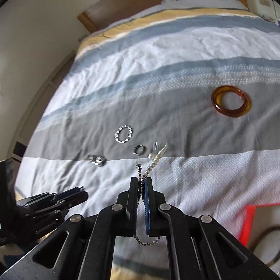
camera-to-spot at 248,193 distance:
12.8 centimetres
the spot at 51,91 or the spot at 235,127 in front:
The spot at 235,127
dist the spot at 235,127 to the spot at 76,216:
23.9 centimetres
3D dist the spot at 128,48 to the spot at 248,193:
72.9 centimetres
